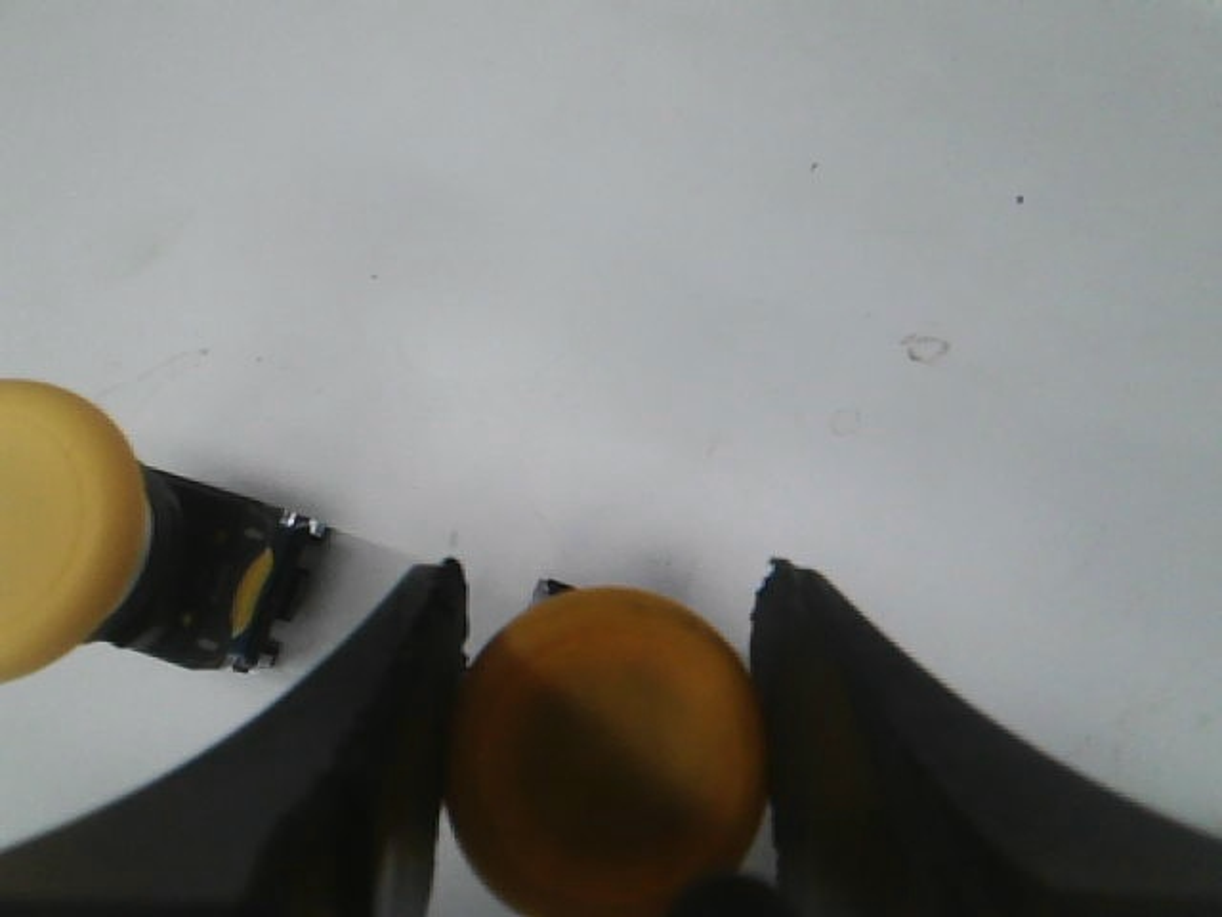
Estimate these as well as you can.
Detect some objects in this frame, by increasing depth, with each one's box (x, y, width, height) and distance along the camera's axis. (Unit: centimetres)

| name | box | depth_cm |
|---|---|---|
| yellow round knob | [447, 588, 319, 329] | 11.2 |
| yellow round knob | [0, 380, 149, 300] | 11.6 |

